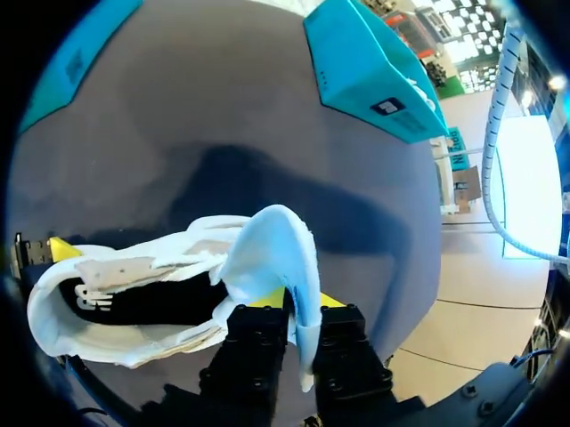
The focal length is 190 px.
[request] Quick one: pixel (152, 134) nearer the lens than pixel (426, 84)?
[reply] Yep.
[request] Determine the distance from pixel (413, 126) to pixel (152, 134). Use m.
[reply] About 0.488 metres.
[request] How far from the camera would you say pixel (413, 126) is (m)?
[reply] About 0.340 metres.
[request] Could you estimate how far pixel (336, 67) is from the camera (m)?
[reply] About 0.228 metres.
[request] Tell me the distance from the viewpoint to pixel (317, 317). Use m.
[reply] About 0.076 metres.
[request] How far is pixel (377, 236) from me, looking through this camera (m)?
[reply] About 0.340 metres.
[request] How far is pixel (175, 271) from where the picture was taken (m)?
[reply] About 0.129 metres.
